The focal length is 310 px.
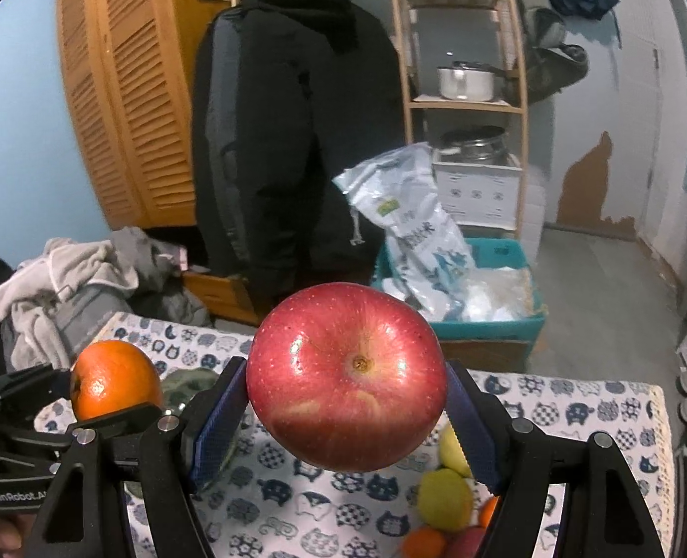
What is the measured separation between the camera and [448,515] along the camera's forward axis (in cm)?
23.3

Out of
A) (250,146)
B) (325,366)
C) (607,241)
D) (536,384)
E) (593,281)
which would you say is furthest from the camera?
(607,241)

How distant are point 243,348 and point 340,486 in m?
0.29

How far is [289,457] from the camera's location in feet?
1.11

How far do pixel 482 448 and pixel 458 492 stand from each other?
0.27 metres

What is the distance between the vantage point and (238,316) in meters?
1.07

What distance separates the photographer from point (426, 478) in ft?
0.92

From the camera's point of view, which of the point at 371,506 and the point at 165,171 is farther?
the point at 165,171

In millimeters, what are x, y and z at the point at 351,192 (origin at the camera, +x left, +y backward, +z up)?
(-15, -545, 157)

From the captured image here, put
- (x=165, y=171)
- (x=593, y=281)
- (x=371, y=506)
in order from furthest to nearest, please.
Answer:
1. (x=593, y=281)
2. (x=165, y=171)
3. (x=371, y=506)

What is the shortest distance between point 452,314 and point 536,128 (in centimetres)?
73.5

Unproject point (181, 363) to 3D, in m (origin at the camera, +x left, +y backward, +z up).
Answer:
(0.312, -0.519, -0.163)

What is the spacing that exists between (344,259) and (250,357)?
62.4cm

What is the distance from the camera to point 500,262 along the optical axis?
0.69m

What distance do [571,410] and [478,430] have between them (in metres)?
0.39

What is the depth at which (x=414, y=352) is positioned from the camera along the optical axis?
96 millimetres

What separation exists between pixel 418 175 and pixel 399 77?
358 millimetres

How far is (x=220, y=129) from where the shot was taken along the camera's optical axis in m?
0.57

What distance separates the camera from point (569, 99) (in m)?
0.95

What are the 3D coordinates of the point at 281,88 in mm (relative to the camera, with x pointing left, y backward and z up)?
(123, -520, 380)

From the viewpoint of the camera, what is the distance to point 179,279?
1.06 metres
